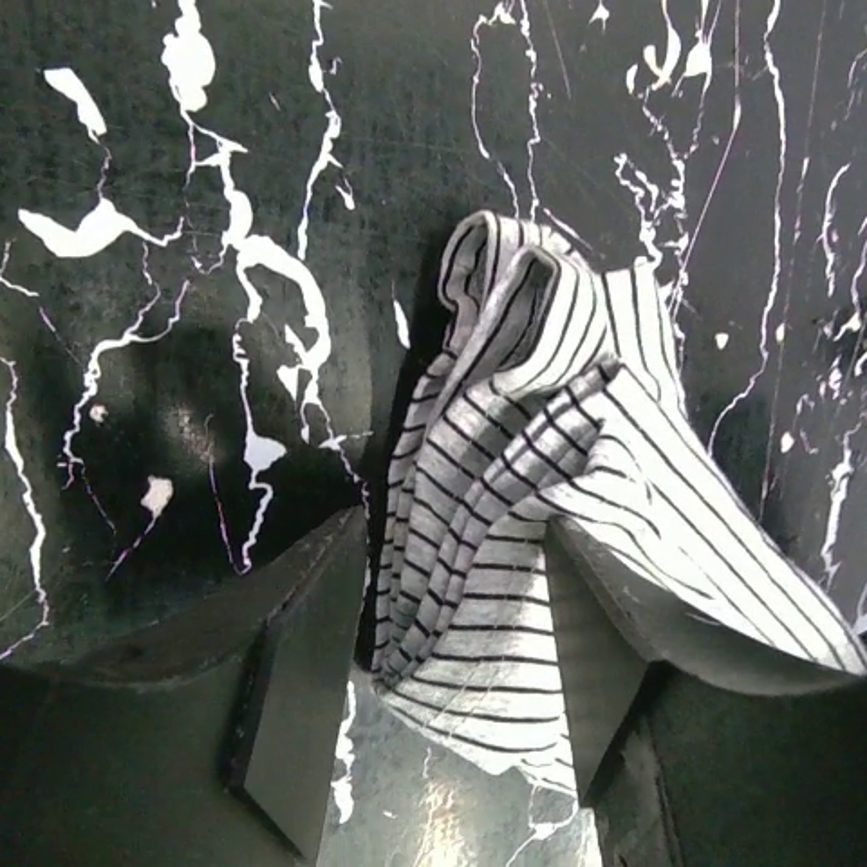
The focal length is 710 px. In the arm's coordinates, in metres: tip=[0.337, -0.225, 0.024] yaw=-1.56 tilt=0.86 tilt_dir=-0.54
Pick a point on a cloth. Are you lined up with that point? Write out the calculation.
Cloth: pixel (548, 410)
Spot straight below the gripper: (450, 531)
Gap right in the picture ≈ 0.013 m
Gap up in the picture ≈ 0.027 m
Picture right, in the arm's axes = (cos(yaw), sin(yaw)) = (cos(-1.56), sin(-1.56)) = (0.011, -1.000)
Picture up, in the arm's axes = (-sin(yaw), cos(yaw)) = (1.000, 0.011)
Move = gap right × picture right + gap up × picture up = 0.013 × (0.011, -1.000) + 0.027 × (1.000, 0.011) = (0.027, -0.013) m
New position = tip + move = (0.337, -0.225) + (0.027, -0.013) = (0.364, -0.238) m
Length of the move = √(0.027² + (-0.013)²) = 0.030 m
Lined up (within 0.02 m)? 0.030 ≥ 0.02, so no
